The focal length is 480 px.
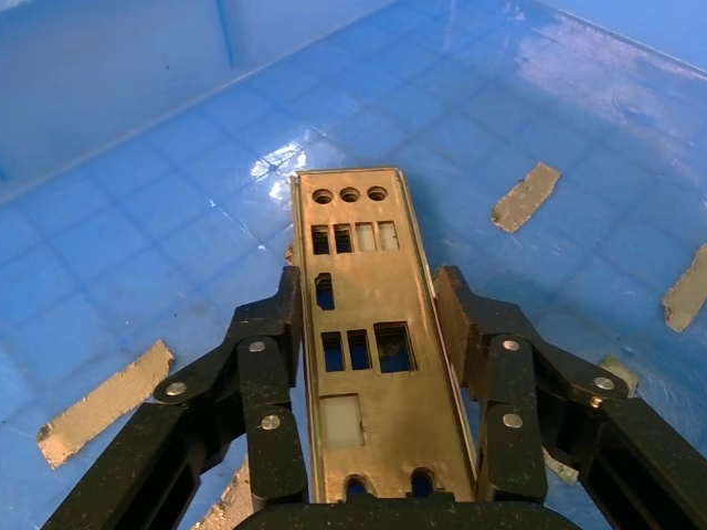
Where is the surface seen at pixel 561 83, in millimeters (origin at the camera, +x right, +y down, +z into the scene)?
(123, -107, 288)

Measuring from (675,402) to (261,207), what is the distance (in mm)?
186

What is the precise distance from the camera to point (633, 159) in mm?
249

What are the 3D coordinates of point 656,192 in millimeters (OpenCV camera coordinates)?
(146, -35, 236)

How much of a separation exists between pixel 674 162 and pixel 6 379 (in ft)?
1.04

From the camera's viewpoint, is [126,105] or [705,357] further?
[126,105]

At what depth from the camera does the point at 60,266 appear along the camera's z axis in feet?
0.68

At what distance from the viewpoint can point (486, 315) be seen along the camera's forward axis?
133 mm

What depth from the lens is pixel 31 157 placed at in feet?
0.74

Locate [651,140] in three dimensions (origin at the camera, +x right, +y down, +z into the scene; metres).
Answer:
(0.156, -0.065, 0.257)

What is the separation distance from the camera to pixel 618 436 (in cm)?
9.4

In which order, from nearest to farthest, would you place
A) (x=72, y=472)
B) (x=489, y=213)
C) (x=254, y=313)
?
(x=254, y=313), (x=72, y=472), (x=489, y=213)

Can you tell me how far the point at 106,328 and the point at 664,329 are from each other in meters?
0.22

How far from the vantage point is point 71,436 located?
16.3 cm

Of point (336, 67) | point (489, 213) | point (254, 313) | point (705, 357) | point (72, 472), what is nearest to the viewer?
point (254, 313)

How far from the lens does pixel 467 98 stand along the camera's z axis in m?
0.28

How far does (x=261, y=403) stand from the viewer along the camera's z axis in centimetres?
9.8

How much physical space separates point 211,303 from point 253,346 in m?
0.09

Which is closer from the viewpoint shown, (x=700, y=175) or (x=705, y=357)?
(x=705, y=357)

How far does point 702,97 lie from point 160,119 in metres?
0.30

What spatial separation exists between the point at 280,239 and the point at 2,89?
13.5 cm

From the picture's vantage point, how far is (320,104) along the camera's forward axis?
276 millimetres

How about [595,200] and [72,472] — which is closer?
[72,472]
